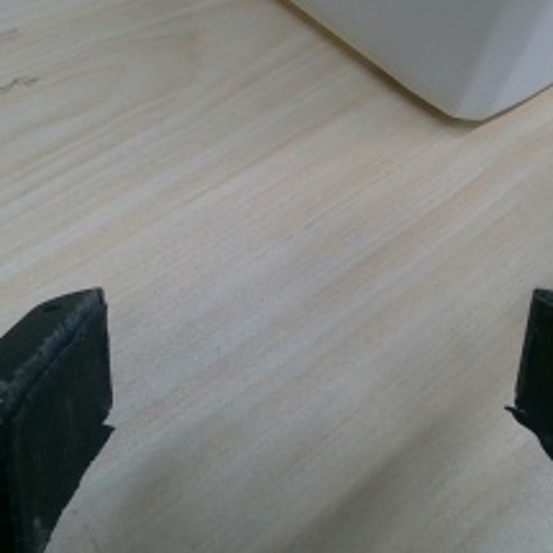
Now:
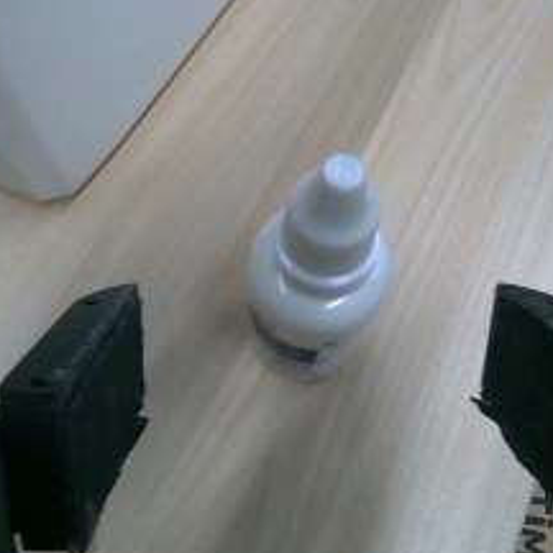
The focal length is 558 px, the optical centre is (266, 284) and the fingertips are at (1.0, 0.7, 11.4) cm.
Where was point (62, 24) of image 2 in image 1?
out of view
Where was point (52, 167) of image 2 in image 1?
[503, 78]
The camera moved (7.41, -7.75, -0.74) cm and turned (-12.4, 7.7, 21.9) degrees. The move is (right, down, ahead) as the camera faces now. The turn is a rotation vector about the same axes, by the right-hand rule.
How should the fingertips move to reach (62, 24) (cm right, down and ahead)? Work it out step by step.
Same point in image 1: out of view, so can't triangulate
Estimated depth ~ 12.7 cm
Right of the camera = (x - centre x) * depth / focal length = (62 - 266) * 12.7 / 558 = -4.6 cm
Down from the camera = (y - centre y) * depth / focal length = (24 - 284) * 12.7 / 558 = -5.9 cm
From the fingertips = (right, down, depth) - fingertips = (-4.6, -5.9, 12.7) - (1.0, 0.7, 11.4) = (-5.6, -6.6, 1.3) cm
Between the fingers? no
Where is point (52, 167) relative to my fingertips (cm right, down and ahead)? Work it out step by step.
Same point in image 1: (503, 78)
Lens distortion: small
Without the rotation = (503, 78) rotated by (12.4, -7.7, -21.9) degrees = (320, -129)
Parallax in y = -129 - 167 = -296 px
Pixels from centre = -129 - 284 = -413 px
Depth = (focal length * move down - pixels from centre * move ahead) / parallax = (558 * (-7.75) - (-413) * (-0.74)) / (-296) = (-4324.5 - 305.62) / (-296) = -4630.12 / (-296) = 15.6 cm
Right of the camera = (x - centre x) * depth / focal length = (52 - 266) * 15.6 / 558 = -6.0 cm
Down from the camera = (y - centre y) * depth / focal length = (167 - 284) * 15.6 / 558 = -3.3 cm
From the fingertips = (right, down, depth) - fingertips = (-6.0, -3.3, 15.6) - (1.0, 0.7, 11.4) = (-7.0, -4.0, 4.2) cm
Between the fingers? no
